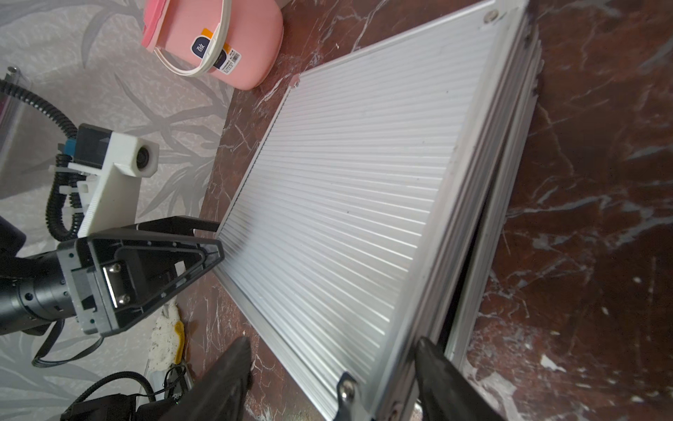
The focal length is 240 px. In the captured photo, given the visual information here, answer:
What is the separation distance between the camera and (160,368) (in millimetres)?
526

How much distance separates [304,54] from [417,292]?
15.94 inches

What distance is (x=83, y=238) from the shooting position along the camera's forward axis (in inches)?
6.48

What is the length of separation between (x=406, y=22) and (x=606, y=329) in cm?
27.5

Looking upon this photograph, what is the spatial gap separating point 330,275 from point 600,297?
0.446 ft

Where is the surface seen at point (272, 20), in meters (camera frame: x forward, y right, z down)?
(0.432, -0.103, -0.326)

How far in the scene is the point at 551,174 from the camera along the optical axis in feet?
0.46

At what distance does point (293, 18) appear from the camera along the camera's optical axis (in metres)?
0.45

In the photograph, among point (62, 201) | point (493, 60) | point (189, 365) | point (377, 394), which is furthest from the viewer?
point (189, 365)

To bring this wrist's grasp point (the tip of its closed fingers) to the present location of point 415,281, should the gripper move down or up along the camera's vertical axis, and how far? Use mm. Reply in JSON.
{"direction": "up", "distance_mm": 24}

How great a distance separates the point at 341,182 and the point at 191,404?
11.6 cm

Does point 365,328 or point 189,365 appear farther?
point 189,365

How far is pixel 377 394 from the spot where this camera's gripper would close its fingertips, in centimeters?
2.3

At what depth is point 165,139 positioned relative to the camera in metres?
0.60

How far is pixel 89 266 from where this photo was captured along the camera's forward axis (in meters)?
0.16

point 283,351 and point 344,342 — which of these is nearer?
point 344,342

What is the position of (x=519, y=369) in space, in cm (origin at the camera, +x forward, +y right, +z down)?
(13.3, 10.8, 8.3)

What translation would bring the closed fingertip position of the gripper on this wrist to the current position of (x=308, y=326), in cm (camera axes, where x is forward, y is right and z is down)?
(3.0, -1.1, 0.6)

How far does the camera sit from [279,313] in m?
0.14

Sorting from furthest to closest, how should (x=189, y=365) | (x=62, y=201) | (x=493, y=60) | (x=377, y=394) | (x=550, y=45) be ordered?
(x=189, y=365), (x=62, y=201), (x=550, y=45), (x=493, y=60), (x=377, y=394)

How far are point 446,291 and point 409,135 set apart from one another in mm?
74

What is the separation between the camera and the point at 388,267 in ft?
0.36

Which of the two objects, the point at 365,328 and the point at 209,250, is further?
the point at 209,250

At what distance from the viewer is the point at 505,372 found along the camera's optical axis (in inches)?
5.39

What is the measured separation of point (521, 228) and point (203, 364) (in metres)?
0.49

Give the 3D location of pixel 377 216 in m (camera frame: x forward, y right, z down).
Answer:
(0.121, 0.025, 0.002)

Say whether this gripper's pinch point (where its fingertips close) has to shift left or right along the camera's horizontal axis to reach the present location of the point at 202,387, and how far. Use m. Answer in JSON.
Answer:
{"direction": "left", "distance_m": 0.037}
